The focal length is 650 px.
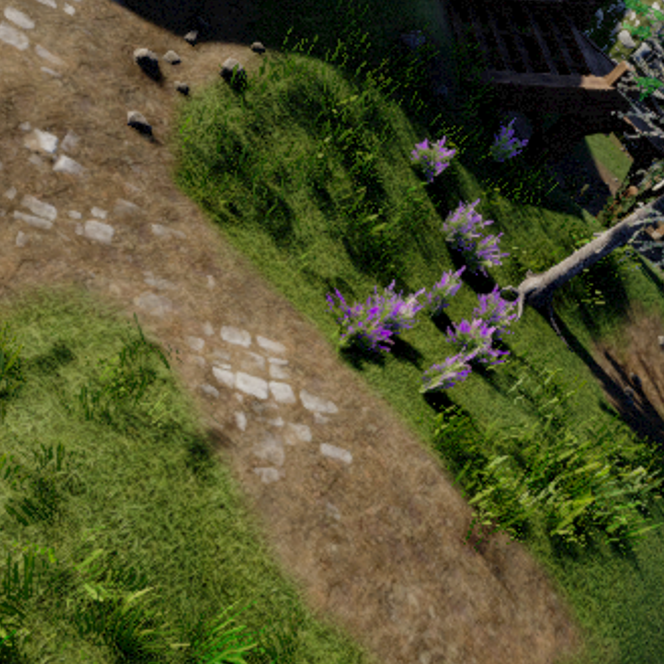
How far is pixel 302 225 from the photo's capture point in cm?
842

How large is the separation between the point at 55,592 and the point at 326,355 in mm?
3837

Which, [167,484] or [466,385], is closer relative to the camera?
[167,484]

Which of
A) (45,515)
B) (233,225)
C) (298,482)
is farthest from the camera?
(233,225)

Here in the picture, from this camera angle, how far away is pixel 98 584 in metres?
4.06

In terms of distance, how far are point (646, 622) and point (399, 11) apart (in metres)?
9.51

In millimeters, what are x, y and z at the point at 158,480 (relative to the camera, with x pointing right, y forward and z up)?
(-1377, 4935, -1195)

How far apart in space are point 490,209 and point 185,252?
230 inches

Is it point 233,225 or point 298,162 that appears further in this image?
point 298,162

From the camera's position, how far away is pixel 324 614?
4858mm

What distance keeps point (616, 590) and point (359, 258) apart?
5.04 m

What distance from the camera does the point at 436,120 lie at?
10.9 metres

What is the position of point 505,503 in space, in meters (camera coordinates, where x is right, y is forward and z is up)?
(1.77, 6.61, -1.79)

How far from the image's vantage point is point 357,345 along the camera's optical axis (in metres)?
7.41

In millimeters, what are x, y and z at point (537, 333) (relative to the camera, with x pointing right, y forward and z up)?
(3174, 10455, -99)

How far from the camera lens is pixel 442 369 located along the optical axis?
7.45 m

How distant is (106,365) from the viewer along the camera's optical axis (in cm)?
528

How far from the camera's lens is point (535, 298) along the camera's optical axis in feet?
35.1

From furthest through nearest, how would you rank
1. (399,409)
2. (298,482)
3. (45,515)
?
(399,409)
(298,482)
(45,515)

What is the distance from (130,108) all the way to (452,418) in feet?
16.5

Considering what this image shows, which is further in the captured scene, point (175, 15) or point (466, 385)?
point (175, 15)

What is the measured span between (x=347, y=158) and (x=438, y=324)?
2.56m

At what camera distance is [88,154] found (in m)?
6.99
